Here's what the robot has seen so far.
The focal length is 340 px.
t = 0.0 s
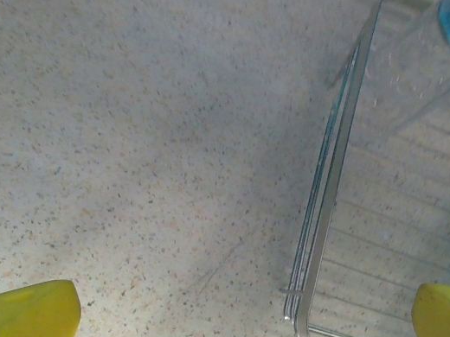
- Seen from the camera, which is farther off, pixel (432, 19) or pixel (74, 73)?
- pixel (74, 73)
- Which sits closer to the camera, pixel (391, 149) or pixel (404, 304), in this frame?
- pixel (404, 304)
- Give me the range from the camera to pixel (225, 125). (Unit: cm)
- 34.9 cm
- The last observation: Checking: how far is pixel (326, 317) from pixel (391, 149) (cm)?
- 20.0 cm
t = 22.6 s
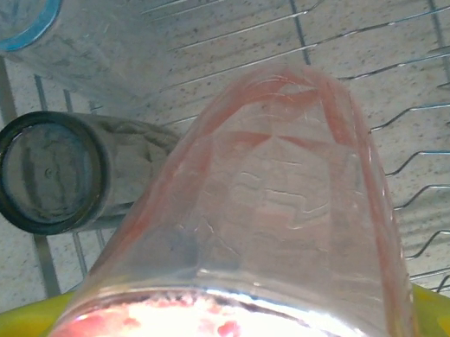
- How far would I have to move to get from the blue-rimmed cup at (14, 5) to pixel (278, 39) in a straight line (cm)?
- 21.2 cm
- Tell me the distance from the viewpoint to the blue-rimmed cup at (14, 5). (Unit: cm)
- 16.6 cm
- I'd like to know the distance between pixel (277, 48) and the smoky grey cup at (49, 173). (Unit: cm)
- 22.7 cm
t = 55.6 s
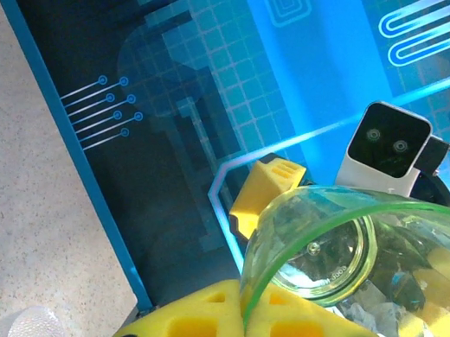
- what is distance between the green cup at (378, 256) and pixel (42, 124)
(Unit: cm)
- 60.6 cm
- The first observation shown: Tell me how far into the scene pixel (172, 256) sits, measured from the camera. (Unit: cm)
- 30.3 cm
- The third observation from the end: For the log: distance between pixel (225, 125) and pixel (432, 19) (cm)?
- 19.7 cm
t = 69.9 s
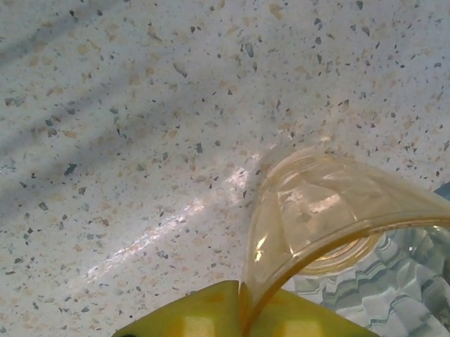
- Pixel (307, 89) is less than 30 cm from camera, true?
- yep
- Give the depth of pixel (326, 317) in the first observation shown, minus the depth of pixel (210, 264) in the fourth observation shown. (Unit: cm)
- 16.2 cm
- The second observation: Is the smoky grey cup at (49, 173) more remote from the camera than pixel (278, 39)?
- nope
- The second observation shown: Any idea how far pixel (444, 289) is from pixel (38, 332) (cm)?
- 32.8 cm
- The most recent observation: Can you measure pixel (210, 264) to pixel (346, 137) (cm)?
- 8.1 cm
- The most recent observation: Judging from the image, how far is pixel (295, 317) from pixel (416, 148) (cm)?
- 11.7 cm
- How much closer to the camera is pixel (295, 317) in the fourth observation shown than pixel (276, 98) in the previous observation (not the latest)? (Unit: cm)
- 57.3 cm
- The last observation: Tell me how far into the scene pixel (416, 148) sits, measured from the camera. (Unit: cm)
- 15.1 cm
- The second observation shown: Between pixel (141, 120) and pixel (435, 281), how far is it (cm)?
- 30.9 cm
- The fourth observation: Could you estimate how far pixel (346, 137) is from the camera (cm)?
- 14.3 cm
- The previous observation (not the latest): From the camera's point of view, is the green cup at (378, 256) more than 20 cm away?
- nope
